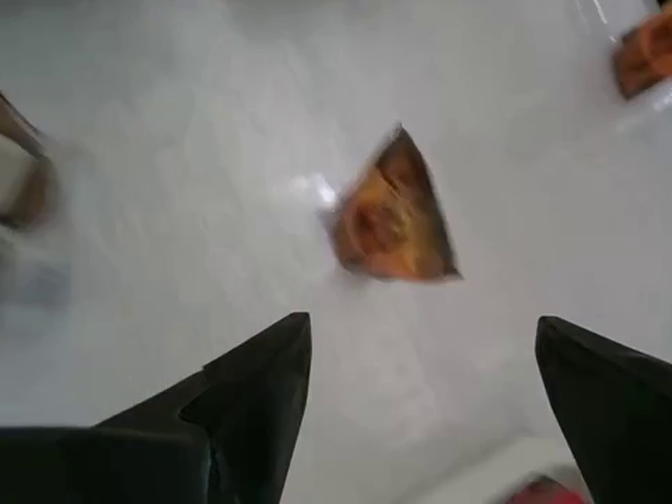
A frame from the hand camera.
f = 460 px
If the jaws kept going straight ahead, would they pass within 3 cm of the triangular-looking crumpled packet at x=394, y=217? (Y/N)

Y

